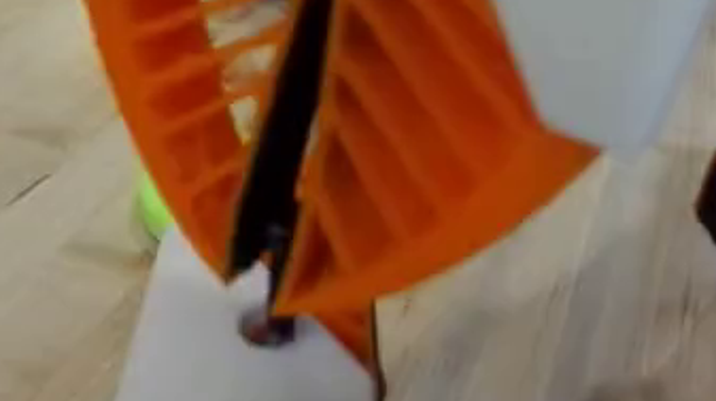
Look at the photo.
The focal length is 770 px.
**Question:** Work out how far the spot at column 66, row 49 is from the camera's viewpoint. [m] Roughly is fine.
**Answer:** 0.52 m

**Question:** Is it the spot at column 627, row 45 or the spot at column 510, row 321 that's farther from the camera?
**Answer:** the spot at column 510, row 321

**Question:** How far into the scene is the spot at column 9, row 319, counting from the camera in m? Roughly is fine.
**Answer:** 0.35 m

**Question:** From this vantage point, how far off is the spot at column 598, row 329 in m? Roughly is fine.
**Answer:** 0.37 m

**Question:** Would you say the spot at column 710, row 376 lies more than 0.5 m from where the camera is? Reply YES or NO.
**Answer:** NO

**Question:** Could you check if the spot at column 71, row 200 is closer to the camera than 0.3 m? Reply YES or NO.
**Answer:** NO

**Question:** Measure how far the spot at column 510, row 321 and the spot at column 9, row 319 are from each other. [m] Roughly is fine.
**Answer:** 0.23 m

